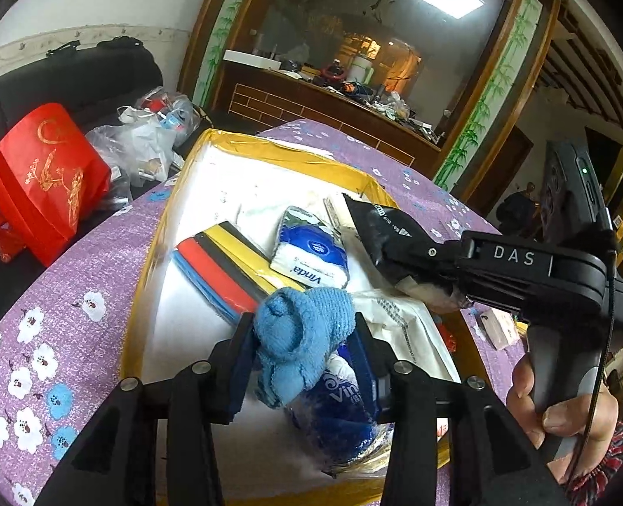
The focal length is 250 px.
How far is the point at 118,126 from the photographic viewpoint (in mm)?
574

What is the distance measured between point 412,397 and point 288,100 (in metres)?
1.249

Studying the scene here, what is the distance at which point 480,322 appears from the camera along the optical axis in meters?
0.269

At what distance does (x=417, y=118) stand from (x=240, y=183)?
1.261 meters

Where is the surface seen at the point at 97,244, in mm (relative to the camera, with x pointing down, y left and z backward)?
(-7, 154, -136)

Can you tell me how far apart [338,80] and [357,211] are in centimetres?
114.8

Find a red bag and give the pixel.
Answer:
(43, 177)

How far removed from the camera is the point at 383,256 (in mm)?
175

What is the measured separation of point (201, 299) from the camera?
147 mm

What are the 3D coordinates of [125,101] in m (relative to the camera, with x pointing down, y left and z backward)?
(-0.621, 0.746, -0.687)

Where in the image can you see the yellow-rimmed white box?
[150, 247]

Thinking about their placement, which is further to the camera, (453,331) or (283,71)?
(283,71)

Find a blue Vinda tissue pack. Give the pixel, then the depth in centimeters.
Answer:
[311,251], 16.5 centimeters

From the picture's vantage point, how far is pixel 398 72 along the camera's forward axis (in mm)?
1010

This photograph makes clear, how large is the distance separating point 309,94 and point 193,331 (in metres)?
1.174

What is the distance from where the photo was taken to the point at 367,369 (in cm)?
7.7

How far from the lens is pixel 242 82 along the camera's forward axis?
3.385ft

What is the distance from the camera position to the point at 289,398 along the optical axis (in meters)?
0.090

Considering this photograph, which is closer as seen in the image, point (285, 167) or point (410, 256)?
point (410, 256)

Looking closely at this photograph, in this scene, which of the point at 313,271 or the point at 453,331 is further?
the point at 453,331

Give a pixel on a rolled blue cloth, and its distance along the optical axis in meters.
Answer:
(302,329), 0.094 meters
